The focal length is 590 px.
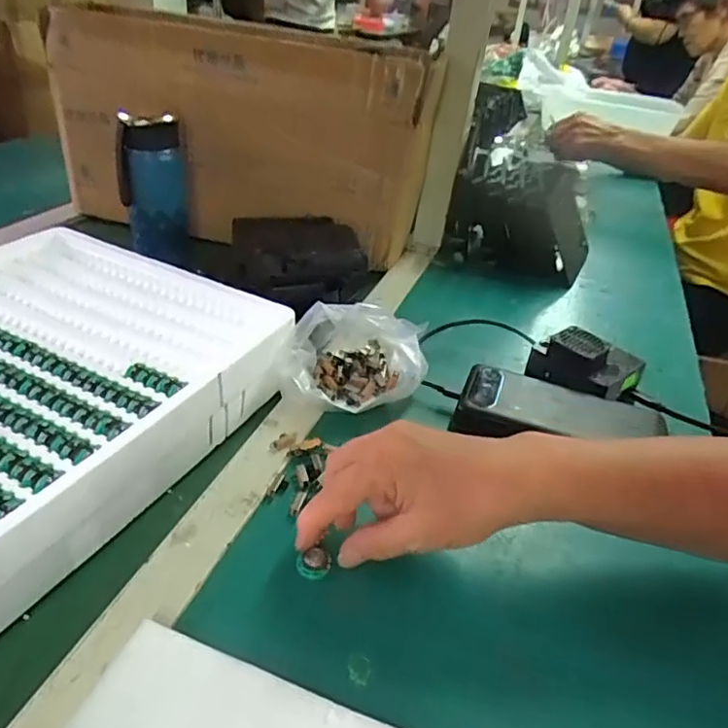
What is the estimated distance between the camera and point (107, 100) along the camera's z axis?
0.66 meters

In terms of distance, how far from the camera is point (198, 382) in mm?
409

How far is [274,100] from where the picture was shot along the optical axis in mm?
608

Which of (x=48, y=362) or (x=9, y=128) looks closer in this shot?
(x=48, y=362)

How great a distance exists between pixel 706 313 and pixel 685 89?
4.750ft

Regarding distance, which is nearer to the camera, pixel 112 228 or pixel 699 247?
pixel 112 228

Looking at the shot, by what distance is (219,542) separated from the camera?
362mm

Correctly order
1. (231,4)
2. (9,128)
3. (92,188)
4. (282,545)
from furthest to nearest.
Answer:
(231,4) > (9,128) > (92,188) > (282,545)

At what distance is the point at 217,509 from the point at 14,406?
0.14 m

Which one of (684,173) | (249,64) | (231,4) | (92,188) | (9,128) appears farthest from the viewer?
(231,4)

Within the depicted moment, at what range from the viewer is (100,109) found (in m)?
0.67

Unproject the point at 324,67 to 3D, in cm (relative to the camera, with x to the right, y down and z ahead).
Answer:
(-4.0, -29.6, 58.6)

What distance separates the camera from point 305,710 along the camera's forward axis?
274 millimetres

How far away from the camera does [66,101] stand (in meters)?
0.67

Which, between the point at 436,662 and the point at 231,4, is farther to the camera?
the point at 231,4

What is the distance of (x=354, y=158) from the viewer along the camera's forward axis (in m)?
0.64

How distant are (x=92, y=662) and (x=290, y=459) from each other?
170mm

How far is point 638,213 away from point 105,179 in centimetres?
85.0

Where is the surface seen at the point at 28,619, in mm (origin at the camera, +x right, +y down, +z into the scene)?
(-183, 139, 323)

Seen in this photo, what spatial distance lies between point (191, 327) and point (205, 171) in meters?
0.27

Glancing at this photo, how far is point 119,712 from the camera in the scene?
26.7 cm

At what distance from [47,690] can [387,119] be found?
1.804ft

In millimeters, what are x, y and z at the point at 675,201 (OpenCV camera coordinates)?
(742, -388, 1416)
